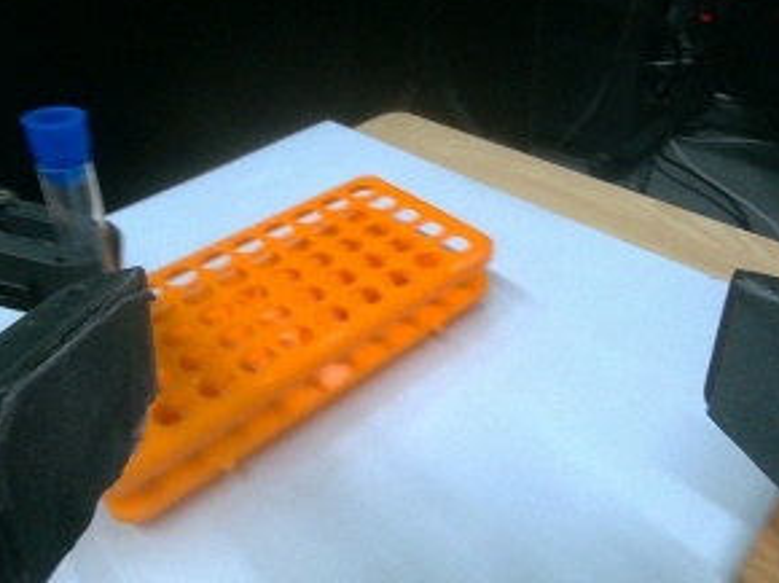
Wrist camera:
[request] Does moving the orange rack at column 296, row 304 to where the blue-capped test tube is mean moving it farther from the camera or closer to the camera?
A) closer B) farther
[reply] A)
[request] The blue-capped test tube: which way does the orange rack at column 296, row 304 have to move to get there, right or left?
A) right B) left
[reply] B)
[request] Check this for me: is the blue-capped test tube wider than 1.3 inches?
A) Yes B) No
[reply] B)
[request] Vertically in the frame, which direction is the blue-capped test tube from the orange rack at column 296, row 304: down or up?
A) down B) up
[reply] B)
